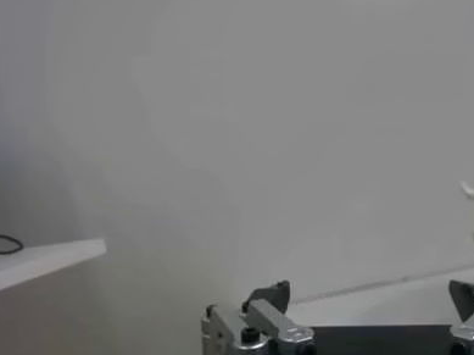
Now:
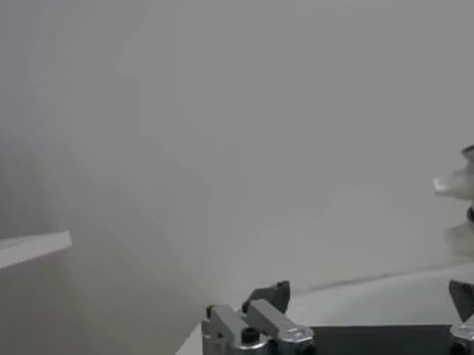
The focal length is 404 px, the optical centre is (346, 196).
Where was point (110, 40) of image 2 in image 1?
[135, 52]
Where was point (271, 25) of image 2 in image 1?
[292, 33]
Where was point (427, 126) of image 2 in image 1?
[447, 129]
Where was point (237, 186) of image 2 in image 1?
[260, 191]
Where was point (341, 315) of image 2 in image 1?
[367, 318]
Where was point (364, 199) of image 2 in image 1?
[386, 203]
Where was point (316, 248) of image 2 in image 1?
[338, 252]
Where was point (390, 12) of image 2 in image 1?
[409, 18]
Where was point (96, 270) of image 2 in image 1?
[124, 276]
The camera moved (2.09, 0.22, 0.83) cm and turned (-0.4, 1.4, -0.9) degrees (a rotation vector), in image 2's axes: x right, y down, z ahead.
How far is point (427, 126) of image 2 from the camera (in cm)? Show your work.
In image 1: (447, 129)
Lens distortion: small
Corrected for the turn = (447, 129) rotated by (0.4, -1.4, 0.9) degrees = (438, 128)
Disparity in x = 438 - 427 = 11 px
Pixels from centre = 438 - 346 = 92 px
Depth = (focal length * move right - pixels from centre * move ahead) / disparity = (404 * 2.09 - 92 * 0.83) / 11 = (844.36 - 76.36) / 11 = 768 / 11 = 69.8 cm
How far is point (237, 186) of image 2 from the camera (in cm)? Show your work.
In image 1: (260, 191)
Lens distortion: small
Corrected for the turn = (260, 191) rotated by (0.4, -1.4, 0.9) degrees = (250, 187)
Disparity in x = 250 - 237 = 13 px
Pixels from centre = 250 - 346 = -96 px
Depth = (focal length * move right - pixels from centre * move ahead) / disparity = (404 * 2.09 - (-96) * 0.83) / 13 = (844.36 - (-79.68)) / 13 = 924.04 / 13 = 71.1 cm
